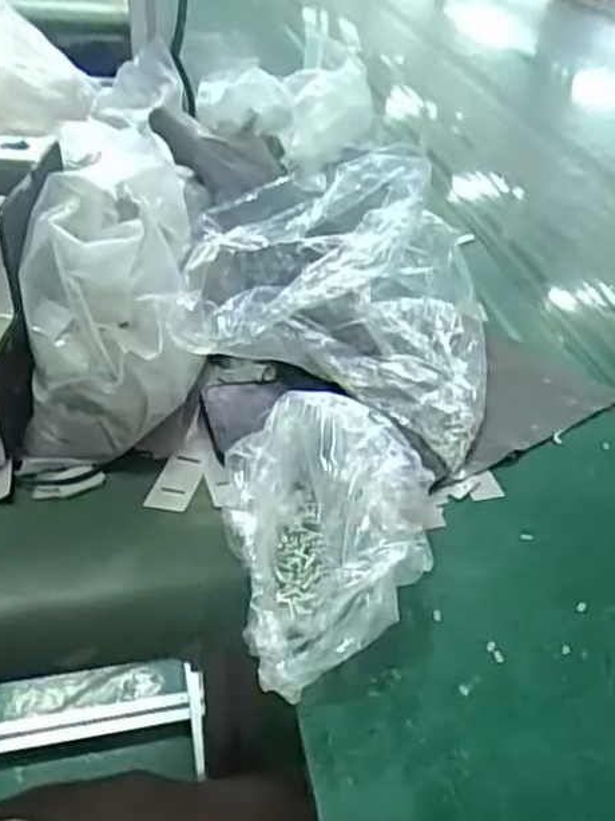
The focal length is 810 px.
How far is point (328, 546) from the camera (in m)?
0.40
